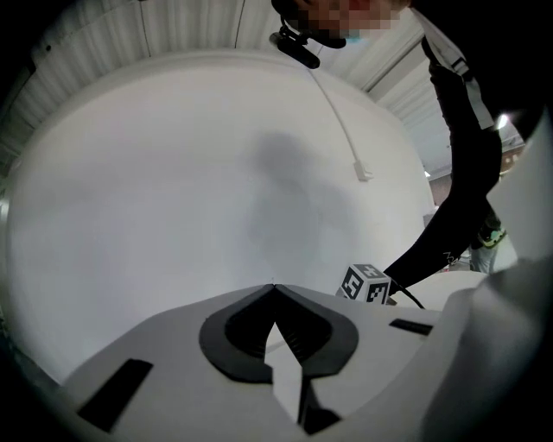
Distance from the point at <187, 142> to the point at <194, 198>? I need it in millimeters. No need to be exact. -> Approximately 203 mm.
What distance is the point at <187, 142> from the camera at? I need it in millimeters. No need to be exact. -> Approximately 342 mm.
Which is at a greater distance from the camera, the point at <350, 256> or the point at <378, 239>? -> The point at <378, 239>.
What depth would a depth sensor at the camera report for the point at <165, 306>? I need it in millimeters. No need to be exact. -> Approximately 258 mm.
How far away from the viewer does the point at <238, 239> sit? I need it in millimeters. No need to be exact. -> Approximately 348 mm.
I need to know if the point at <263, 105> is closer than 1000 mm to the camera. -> Yes.
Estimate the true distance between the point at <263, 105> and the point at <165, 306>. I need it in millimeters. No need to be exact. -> Approximately 799 mm.
